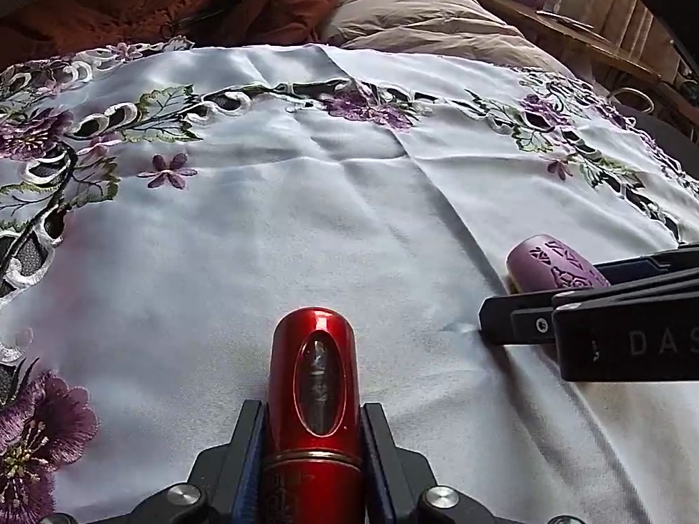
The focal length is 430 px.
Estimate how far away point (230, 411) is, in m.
0.124
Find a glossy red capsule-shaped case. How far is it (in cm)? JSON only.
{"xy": [314, 451], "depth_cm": 9.4}
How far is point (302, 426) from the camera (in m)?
0.100
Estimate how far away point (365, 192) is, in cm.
20.4
